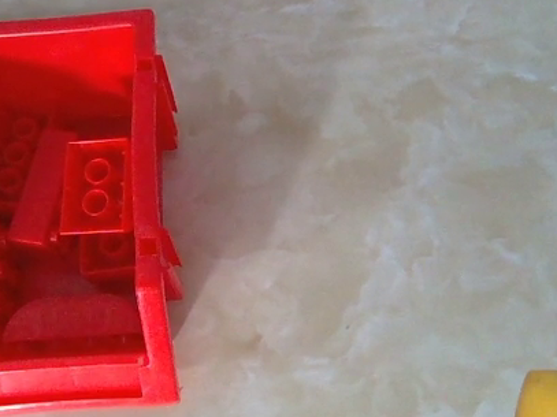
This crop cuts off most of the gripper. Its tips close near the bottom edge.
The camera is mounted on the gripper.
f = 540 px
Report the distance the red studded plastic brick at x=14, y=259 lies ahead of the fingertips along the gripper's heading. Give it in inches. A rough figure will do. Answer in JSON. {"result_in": 6}
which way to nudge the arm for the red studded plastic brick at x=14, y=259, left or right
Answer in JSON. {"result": "left"}
